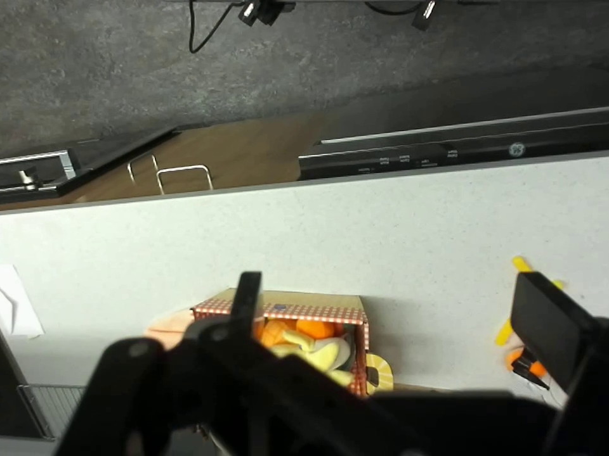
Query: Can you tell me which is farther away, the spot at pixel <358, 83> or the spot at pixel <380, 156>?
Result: The spot at pixel <358, 83>.
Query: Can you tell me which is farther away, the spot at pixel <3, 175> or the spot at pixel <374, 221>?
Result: The spot at pixel <3, 175>.
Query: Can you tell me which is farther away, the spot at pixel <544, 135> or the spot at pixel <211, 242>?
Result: The spot at pixel <211, 242>.
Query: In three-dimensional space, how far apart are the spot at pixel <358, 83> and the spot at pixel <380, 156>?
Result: 87.8cm.
